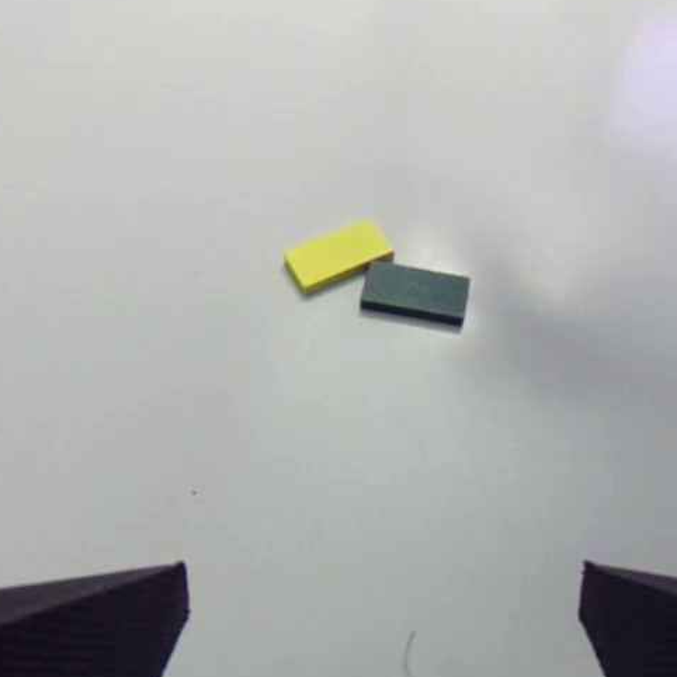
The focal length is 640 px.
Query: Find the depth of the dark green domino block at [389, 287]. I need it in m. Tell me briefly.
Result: Its depth is about 0.254 meters.
